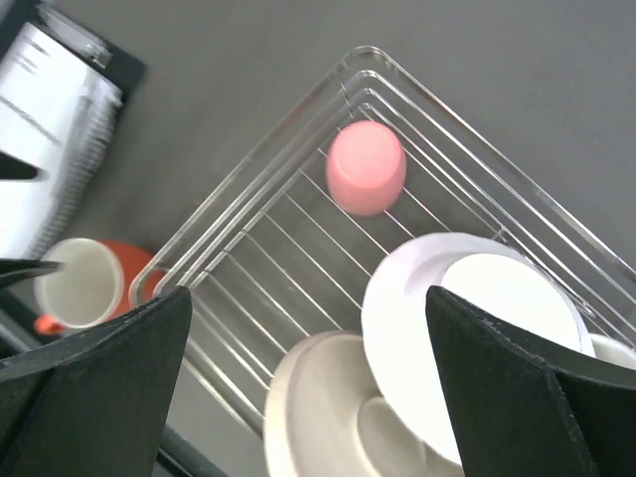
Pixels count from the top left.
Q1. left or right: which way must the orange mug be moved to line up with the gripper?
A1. right

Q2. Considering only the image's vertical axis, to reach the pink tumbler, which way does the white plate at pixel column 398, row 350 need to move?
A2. up

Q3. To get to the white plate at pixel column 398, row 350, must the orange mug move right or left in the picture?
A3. right

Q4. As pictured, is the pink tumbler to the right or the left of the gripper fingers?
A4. right

